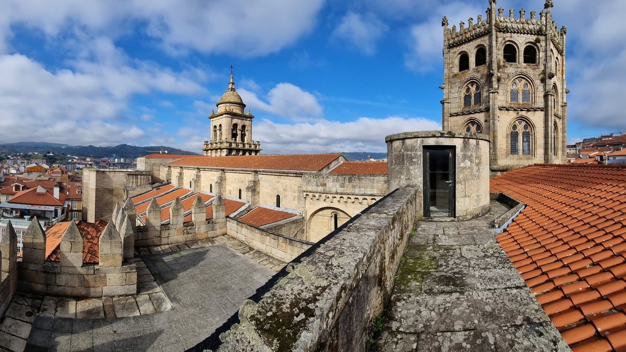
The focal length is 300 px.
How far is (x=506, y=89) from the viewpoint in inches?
816

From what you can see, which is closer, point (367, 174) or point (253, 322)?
point (253, 322)

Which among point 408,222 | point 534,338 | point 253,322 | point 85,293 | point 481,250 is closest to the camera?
point 253,322

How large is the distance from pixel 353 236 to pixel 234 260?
669cm

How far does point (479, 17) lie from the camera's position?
2197 cm

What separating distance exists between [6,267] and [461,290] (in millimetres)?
7773

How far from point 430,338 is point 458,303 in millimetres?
601

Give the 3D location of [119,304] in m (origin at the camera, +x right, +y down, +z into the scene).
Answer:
(-4.02, 2.66, 6.12)

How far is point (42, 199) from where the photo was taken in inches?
1522

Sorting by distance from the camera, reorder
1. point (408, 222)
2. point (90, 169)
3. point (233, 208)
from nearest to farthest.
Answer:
point (408, 222) → point (233, 208) → point (90, 169)

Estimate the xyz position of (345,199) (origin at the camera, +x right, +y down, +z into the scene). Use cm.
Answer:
(174, 124, 1580)

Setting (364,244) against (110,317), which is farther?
(110,317)

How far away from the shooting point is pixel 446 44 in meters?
23.4

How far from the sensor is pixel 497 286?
3.07 metres

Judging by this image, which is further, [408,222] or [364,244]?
[408,222]

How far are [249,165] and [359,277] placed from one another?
21991mm

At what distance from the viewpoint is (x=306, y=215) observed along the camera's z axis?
17.2 m

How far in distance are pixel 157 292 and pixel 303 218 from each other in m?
10.8

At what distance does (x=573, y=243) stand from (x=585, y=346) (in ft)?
6.79

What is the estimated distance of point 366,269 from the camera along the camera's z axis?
8.06 ft

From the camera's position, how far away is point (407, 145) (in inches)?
256

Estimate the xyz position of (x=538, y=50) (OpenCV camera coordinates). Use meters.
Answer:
(15.89, -8.87, 20.78)

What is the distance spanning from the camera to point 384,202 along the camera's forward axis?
190 inches
